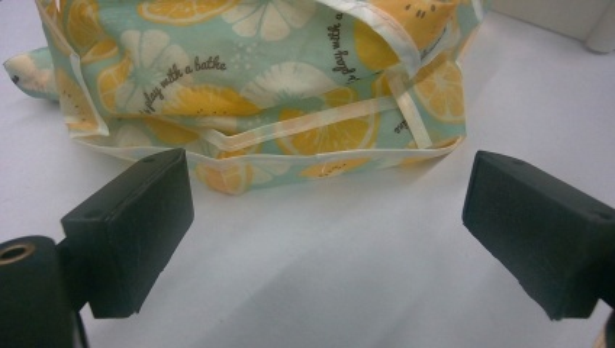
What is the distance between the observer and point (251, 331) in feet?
0.360

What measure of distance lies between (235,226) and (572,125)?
0.604 ft

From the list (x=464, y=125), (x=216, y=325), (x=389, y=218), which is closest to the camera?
(x=216, y=325)

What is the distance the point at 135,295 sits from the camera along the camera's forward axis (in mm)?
68

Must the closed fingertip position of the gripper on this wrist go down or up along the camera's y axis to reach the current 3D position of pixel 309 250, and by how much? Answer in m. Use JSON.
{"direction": "down", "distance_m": 0.036}

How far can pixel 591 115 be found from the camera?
17.3 cm

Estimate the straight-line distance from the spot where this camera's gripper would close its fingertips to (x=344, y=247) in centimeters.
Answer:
4.2

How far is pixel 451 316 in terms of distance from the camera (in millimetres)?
110

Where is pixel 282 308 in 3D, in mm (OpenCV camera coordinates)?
(-9, 49, 115)

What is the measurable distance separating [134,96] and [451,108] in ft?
0.510

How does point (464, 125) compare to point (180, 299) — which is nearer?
point (180, 299)

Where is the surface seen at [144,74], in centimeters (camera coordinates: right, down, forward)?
(-6.9, -4.2, 13.2)

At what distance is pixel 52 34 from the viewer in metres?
0.164

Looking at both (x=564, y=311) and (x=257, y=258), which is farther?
(x=257, y=258)

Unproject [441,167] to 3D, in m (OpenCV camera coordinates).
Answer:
(0.066, -0.003, 0.155)

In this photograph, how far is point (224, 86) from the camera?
0.427 feet

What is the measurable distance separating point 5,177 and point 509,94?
0.285 metres

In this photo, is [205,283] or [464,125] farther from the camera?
[464,125]

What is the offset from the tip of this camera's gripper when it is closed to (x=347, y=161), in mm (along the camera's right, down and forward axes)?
(13, -1, 31)

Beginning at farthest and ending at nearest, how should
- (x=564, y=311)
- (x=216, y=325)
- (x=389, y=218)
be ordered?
(x=389, y=218) → (x=216, y=325) → (x=564, y=311)

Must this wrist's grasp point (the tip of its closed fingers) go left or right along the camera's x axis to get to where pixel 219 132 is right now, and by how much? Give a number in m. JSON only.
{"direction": "left", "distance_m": 0.044}

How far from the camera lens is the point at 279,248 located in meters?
0.131

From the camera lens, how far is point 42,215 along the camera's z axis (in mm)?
147

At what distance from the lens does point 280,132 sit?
0.142 meters

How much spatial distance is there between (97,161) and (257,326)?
4.98 inches

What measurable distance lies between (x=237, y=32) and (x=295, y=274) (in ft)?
0.332

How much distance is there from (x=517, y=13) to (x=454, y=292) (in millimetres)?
239
